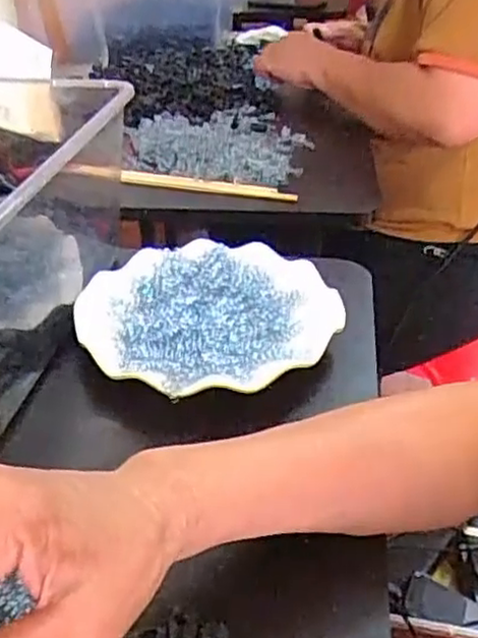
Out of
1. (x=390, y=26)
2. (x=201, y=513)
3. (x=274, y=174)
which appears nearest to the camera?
(x=201, y=513)

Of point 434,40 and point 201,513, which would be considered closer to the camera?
point 201,513

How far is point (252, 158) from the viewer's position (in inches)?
30.15

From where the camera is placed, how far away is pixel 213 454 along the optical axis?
320 millimetres

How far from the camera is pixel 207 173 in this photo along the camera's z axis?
745 mm

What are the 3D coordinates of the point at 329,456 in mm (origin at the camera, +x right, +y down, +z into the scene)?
(42, 64, 331)

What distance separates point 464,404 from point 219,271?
22.2 cm

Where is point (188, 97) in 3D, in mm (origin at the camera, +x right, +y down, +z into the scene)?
(-67, -296, 931)

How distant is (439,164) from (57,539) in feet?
2.533

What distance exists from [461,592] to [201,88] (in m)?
0.693

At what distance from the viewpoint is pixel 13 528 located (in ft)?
0.722

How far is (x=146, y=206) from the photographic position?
27.84 inches

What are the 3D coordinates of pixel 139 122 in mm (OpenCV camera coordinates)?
(-123, -243, 862)

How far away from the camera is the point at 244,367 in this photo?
1.487ft

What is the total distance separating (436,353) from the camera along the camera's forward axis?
3.221 ft

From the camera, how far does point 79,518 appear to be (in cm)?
24.0

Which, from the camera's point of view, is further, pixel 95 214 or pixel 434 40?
pixel 434 40

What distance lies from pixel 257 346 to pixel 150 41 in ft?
2.717

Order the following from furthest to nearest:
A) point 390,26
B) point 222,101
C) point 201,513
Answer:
point 222,101 > point 390,26 > point 201,513

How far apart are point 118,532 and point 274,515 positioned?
0.286ft

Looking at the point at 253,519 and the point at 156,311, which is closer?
the point at 253,519

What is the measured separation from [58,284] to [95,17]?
2.265 feet

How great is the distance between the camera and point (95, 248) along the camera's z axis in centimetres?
58.7
